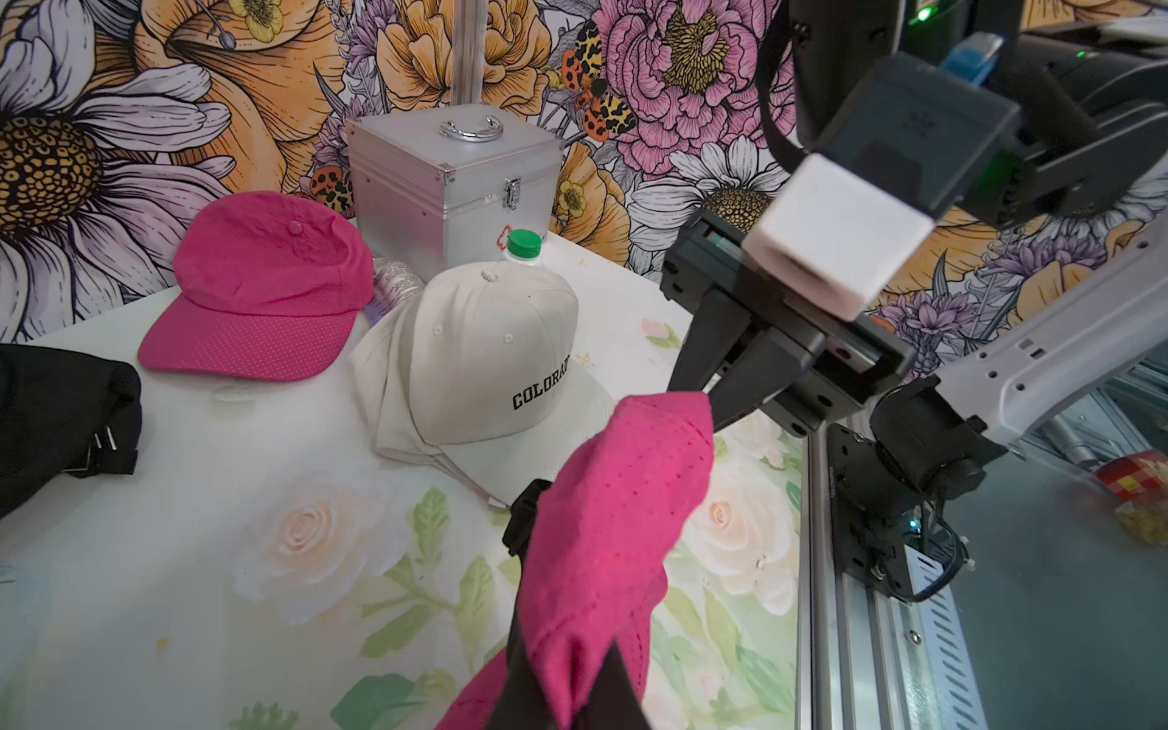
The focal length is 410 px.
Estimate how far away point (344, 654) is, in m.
0.27
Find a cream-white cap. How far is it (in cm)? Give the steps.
Position in the image: (480, 401)
Endpoints: (370, 424), (570, 354)
Size in the image = sqrt((570 - 370)**2 + (424 - 354)**2) = 212 px
Actual size ~ 18.7 cm
Distance = focal length * actual size / size in the image = 410 * 18.7 / 212 = 36.2 cm
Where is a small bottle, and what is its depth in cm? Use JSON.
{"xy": [525, 241], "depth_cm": 48.4}
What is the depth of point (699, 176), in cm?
66.1
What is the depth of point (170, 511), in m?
0.30
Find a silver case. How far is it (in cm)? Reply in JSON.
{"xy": [435, 214], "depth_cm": 47.1}
